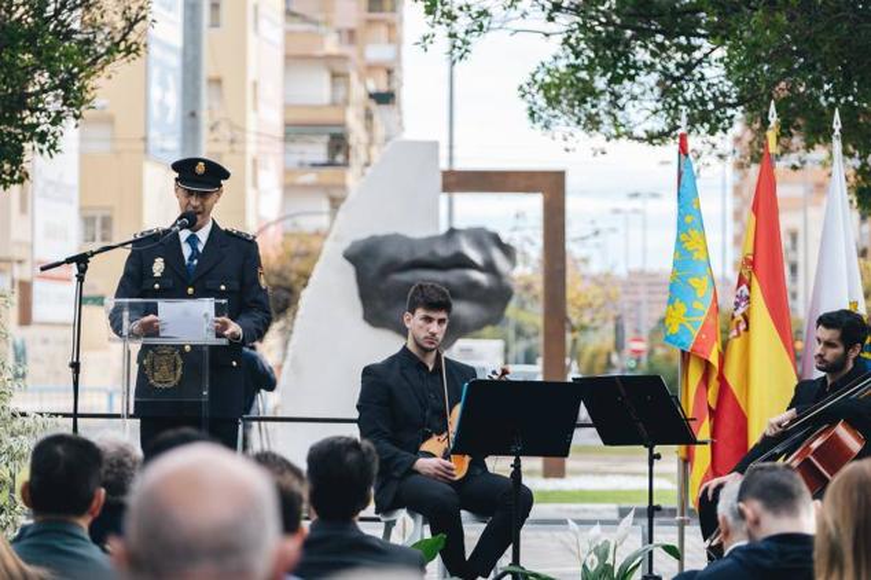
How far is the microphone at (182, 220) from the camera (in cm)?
1068.3
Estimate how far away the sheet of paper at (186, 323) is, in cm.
1039.7
